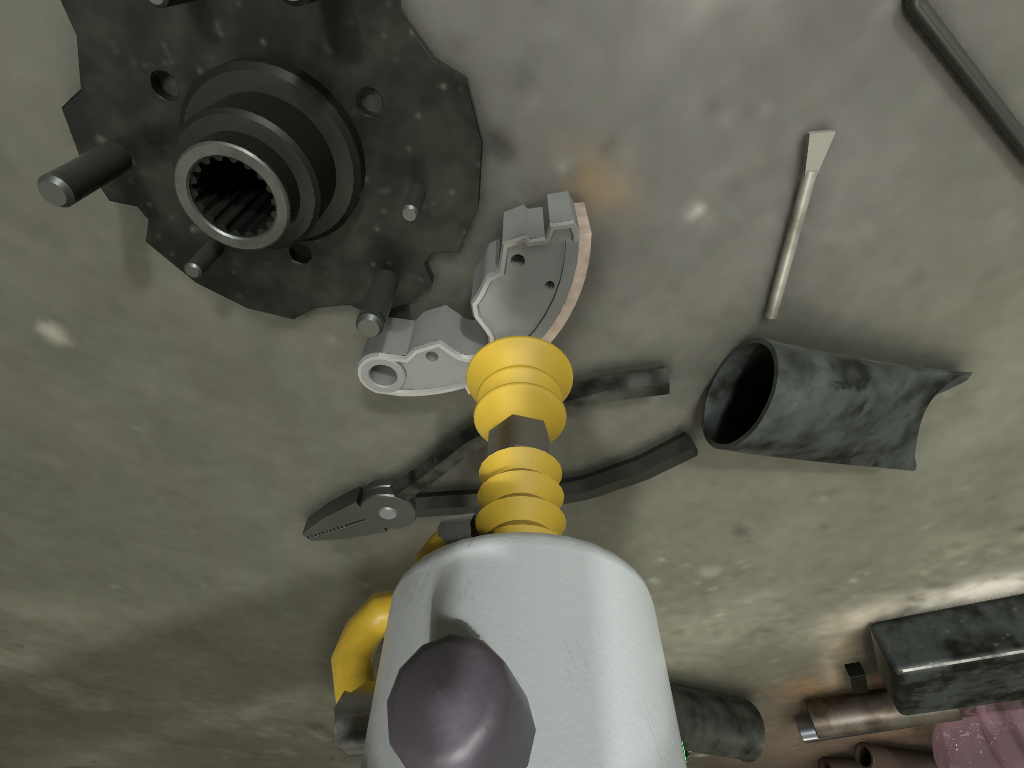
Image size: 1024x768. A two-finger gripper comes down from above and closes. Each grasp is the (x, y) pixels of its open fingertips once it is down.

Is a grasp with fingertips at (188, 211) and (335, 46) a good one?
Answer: Yes

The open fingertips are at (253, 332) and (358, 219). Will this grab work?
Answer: No

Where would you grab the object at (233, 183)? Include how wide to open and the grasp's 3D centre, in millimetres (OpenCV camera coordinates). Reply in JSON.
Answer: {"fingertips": [[220, 246], [334, 31]], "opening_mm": 63, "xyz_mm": [-57, -54, 125]}

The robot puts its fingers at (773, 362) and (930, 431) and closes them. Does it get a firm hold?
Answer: No

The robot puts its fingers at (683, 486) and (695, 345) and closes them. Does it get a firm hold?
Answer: No

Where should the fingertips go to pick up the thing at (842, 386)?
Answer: [[787, 465], [945, 313]]

